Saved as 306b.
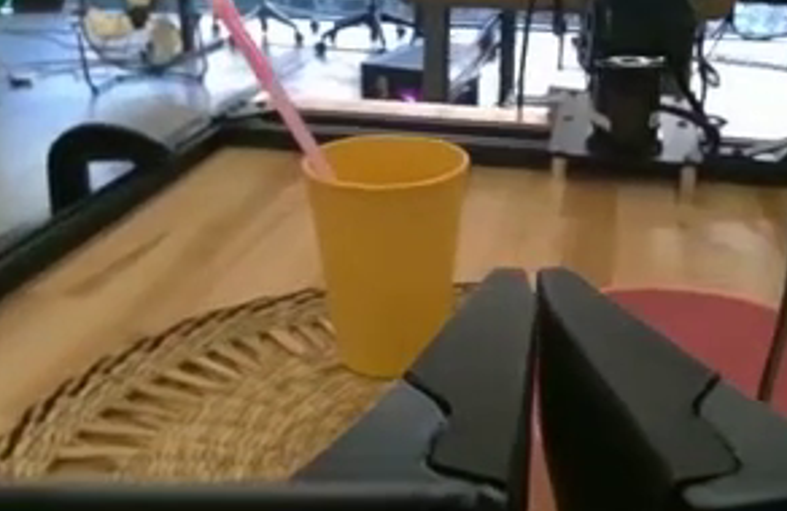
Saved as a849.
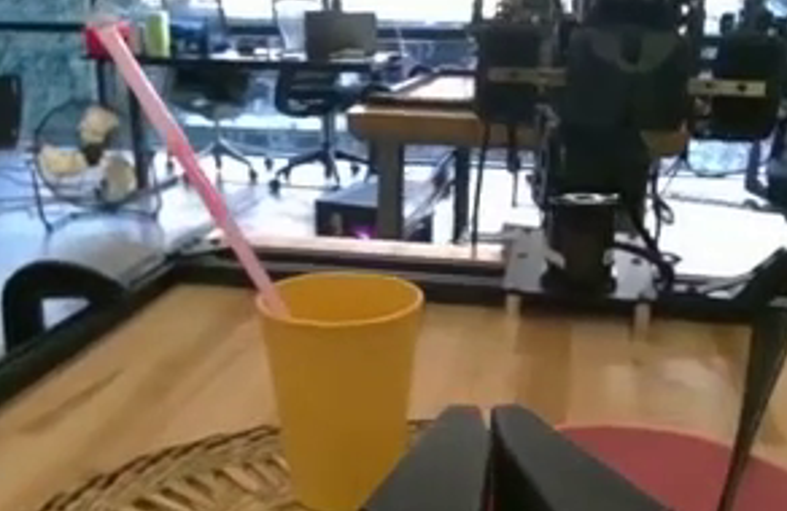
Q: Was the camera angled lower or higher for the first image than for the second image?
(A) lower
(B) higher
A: (A) lower
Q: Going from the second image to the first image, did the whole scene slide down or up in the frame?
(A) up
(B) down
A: (A) up
